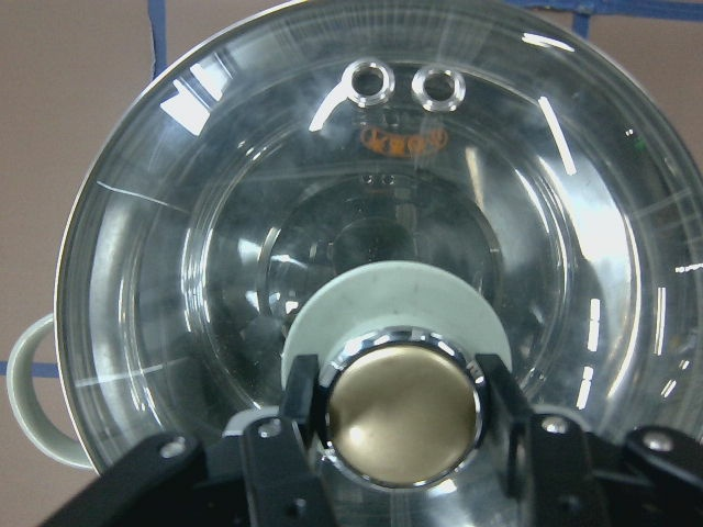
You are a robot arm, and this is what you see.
Q: Let me know the depth of the knob located at (405, 413). Answer in m.
A: 0.126 meters
Q: How far apart, point to point, are the knob located at (405, 413) and pixel (307, 500)? Answer in m.
A: 0.049 meters
Q: Pixel (570, 459) to pixel (581, 116), how far? Answer in m.
A: 0.115 meters
Q: Now determine: pixel (243, 508) or pixel (640, 315), which is farther from the camera?
A: pixel (640, 315)
